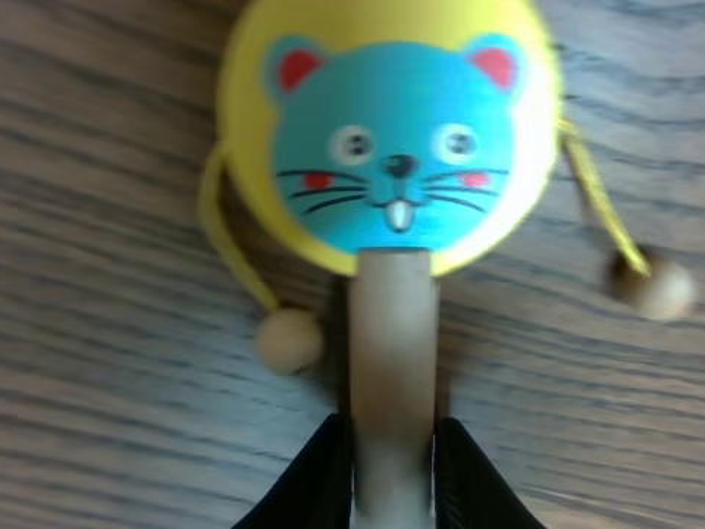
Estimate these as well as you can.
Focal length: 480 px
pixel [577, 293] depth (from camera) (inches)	3.5
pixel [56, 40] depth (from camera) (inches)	3.1
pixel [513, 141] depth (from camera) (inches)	2.6
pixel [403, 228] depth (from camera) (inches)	2.8
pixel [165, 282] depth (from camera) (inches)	3.6
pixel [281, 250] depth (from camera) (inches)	3.5
